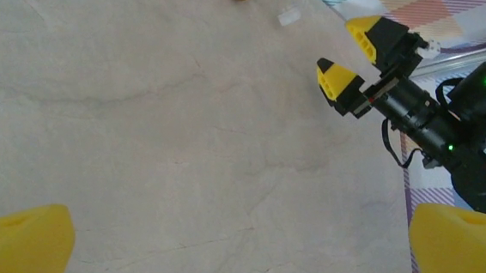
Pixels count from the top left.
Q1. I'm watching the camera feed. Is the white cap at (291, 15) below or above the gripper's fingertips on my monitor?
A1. Above.

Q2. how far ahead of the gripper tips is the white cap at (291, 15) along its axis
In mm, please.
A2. 416 mm.

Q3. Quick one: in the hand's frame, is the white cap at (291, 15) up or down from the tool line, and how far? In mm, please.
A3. Down: 38 mm.

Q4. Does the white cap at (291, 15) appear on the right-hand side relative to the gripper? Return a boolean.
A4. True

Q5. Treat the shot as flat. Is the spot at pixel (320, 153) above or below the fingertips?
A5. Above.

